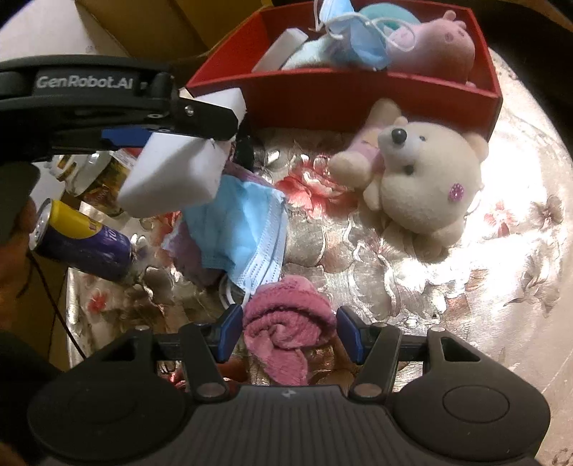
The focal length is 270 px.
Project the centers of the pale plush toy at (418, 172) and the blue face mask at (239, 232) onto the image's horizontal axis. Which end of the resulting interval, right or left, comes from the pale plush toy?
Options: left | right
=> right
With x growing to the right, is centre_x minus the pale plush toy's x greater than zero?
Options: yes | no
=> no
